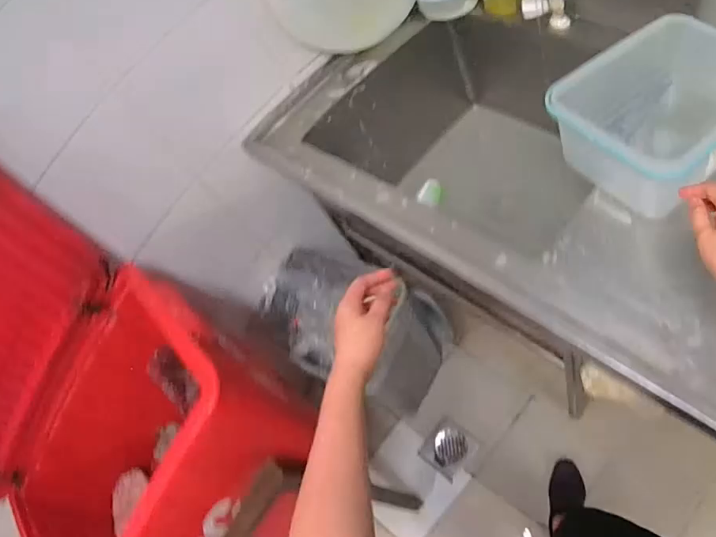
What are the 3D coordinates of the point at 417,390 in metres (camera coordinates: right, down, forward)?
(0.174, 0.369, 1.441)

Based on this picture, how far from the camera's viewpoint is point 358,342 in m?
0.515

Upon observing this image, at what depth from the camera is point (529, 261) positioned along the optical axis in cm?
66.4

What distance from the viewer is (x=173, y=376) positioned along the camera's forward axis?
40.37 inches

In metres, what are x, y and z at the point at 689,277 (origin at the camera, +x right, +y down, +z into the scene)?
(0.453, 0.006, 0.561)

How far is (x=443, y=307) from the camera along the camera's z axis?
1434mm

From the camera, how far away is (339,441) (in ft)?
1.476

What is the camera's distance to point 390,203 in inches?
32.50

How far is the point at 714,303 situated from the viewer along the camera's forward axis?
0.526 meters

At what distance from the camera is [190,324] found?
788 millimetres

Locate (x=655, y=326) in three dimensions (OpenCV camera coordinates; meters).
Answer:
(0.381, 0.073, 0.542)

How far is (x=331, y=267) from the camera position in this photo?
136.0 cm

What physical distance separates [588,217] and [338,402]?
0.450 m
